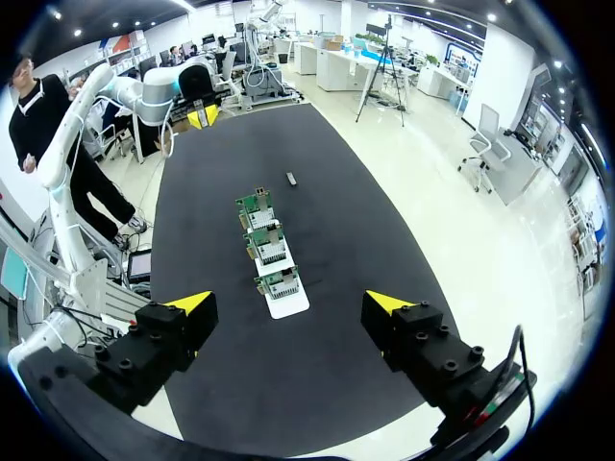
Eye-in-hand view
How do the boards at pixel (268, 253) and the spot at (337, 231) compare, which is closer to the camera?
the boards at pixel (268, 253)
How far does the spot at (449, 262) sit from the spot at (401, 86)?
2990 mm
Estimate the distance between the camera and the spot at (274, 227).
314 mm
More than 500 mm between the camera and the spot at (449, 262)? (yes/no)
yes
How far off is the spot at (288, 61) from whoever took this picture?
4083 mm
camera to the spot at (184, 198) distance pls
555 mm
